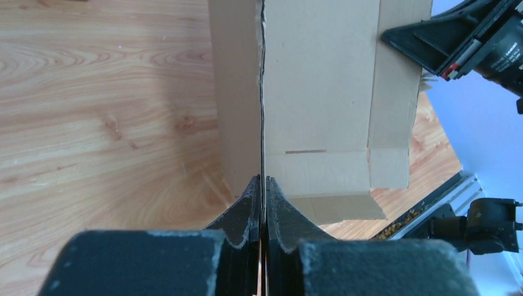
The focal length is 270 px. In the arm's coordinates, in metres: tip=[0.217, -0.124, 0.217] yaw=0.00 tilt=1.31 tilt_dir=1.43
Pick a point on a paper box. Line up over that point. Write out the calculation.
Paper box: at (316, 89)
Where the gripper would land: (182, 221)
Error right in the picture ≈ 0.127 m
Error up in the picture ≈ 0.165 m
Picture right, in the arm's axes = (cos(yaw), sin(yaw)) = (cos(0.00), sin(0.00)) = (1.000, 0.000)
Picture up, in the arm's axes = (-sin(yaw), cos(yaw)) = (0.000, 1.000)
Move = error right × picture right + error up × picture up = 0.127 × (1.000, 0.000) + 0.165 × (0.000, 1.000) = (0.127, 0.165) m
Goal = tip + move = (0.217, -0.124) + (0.127, 0.165) = (0.344, 0.041) m
Distance to move = √(0.127² + 0.165²) = 0.208 m
Lined up before the move (within 0.02 m)? 0.208 ≥ 0.02, so no
